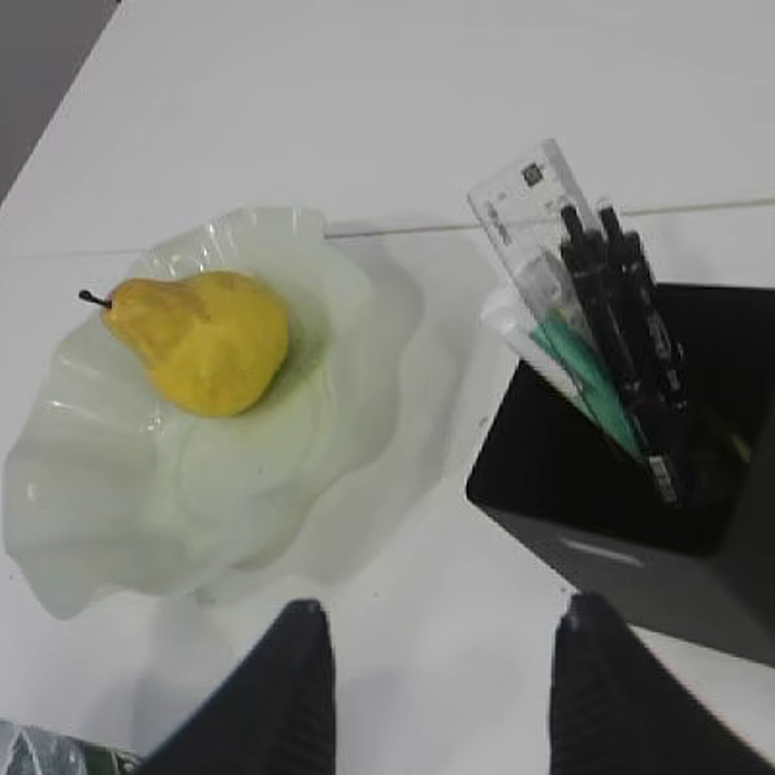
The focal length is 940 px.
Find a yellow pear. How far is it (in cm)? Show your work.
Pixel: (207, 332)
Endpoints: (182, 280), (193, 411)
Span in the image = sqrt((193 - 182)**2 + (411 - 280)**2) = 131 px
Real span ~ 6.3 cm
Distance = focal length * real span / span in the image = 940 * 6.3 / 131 = 45.2 cm
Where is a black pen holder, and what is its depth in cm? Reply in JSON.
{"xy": [743, 577], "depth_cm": 22.1}
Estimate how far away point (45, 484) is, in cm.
47.6
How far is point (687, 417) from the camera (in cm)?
25.8
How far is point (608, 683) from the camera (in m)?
0.093
